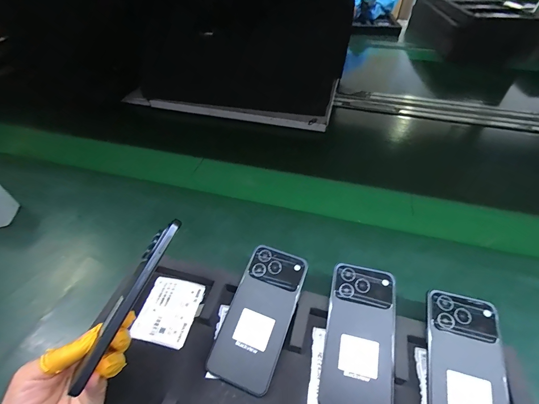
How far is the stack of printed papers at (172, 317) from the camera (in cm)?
37.4
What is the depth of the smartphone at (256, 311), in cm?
34.8
